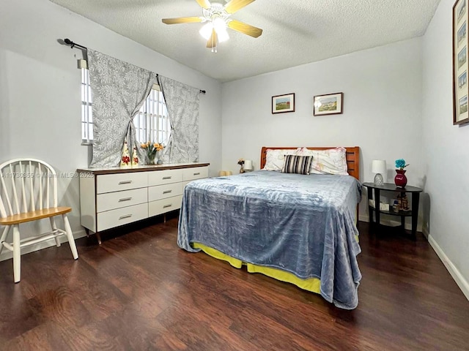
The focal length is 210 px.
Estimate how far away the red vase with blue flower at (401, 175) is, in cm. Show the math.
Edges: (402, 158), (400, 188)
Actual size ≈ 37.4 cm
Size in the image = √((402 − 400)² + (188 − 158)²) = 30 px
Distance = focal length × actual size / size in the image = 210 × 37.4 / 30 = 261.8 cm
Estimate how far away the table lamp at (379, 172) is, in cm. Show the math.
Edges: (378, 159), (378, 185)
Actual size ≈ 34.7 cm
Size in the image = 185 − 159 = 26 px
Distance = focal length × actual size / size in the image = 210 × 34.7 / 26 = 280.3 cm
